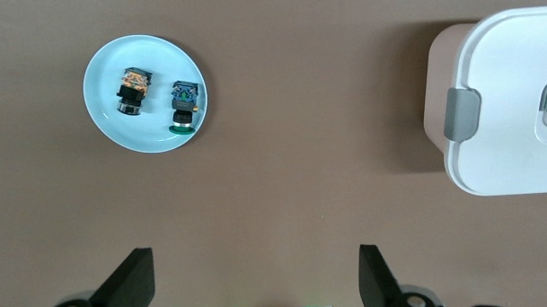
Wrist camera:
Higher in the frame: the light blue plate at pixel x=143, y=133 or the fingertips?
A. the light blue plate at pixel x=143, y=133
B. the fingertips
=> A
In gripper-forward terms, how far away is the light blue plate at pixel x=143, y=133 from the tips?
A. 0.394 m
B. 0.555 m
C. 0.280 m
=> A
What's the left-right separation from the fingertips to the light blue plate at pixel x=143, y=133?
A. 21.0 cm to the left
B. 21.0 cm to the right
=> A
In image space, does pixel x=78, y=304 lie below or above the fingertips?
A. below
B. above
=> A
